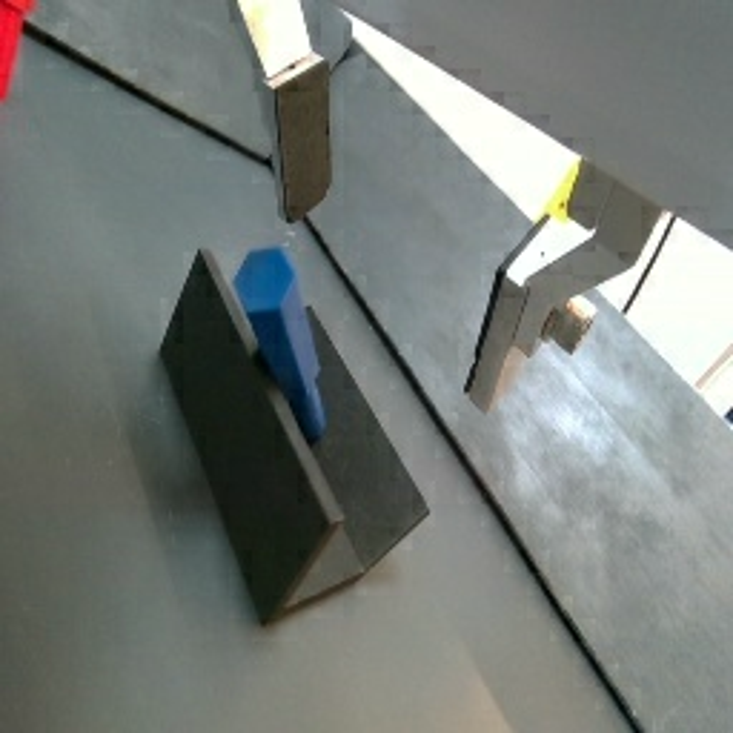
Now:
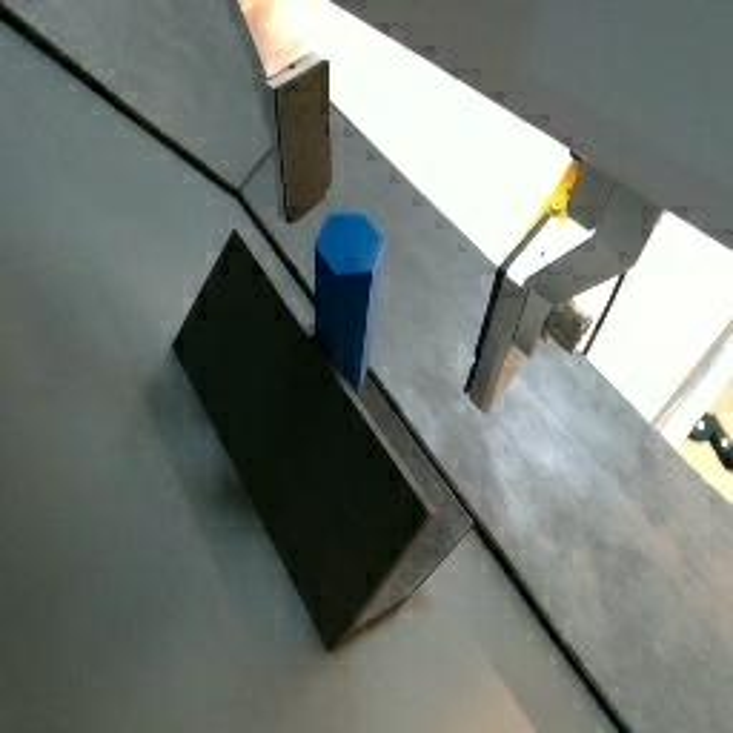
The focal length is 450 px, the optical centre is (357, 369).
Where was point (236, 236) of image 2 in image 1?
[200, 258]
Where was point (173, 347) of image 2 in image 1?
[159, 350]
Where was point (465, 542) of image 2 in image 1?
[463, 509]
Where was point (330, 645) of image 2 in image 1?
[265, 621]
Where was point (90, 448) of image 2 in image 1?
[61, 464]
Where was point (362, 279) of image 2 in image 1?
[272, 314]
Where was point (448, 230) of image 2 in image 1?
[478, 181]
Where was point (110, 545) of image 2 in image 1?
[65, 546]
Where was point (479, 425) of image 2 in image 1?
hidden
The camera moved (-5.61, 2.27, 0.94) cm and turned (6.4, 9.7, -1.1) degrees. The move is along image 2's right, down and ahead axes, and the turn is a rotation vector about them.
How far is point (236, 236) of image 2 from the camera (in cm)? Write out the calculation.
Match in image 1: (200, 258)
Lens distortion: small, but non-square pixels can throw off triangulation
Depth ≈ 18.6 cm
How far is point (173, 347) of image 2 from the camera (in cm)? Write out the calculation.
Match in image 1: (159, 350)
Lens distortion: small
Without the rotation = (159, 350) rotated by (-6.4, -9.7, 1.1) degrees = (59, 396)
Shift in x = 59 - 173 = -114 px
Pixels from centre = 59 - 357 = -298 px
Depth = (focal length × move right - pixels from centre × move ahead) / shift = (450 × (-5.61) - (-298) × 0.94) / (-114) = (-2524.5 - (-280.12)) / (-114) = -2244.38 / (-114) = 19.7 cm
